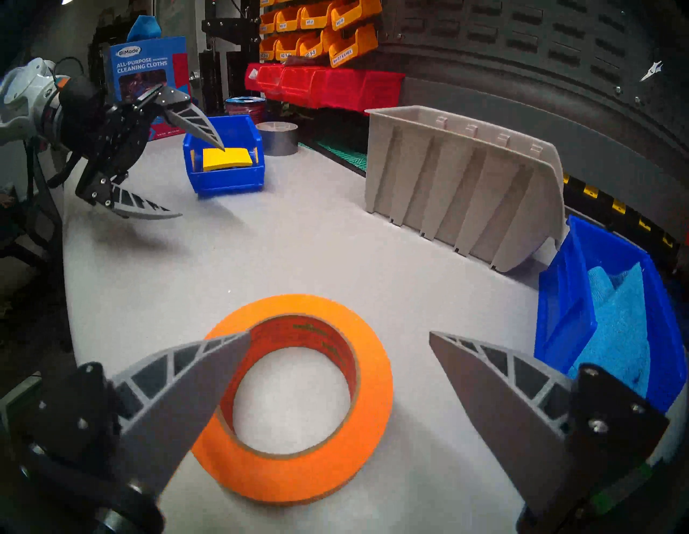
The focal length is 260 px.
What's the actual width across the large beige ribbed tool box?
about 219 mm
Where along the depth axis is the large beige ribbed tool box, counting from the camera?
about 251 mm
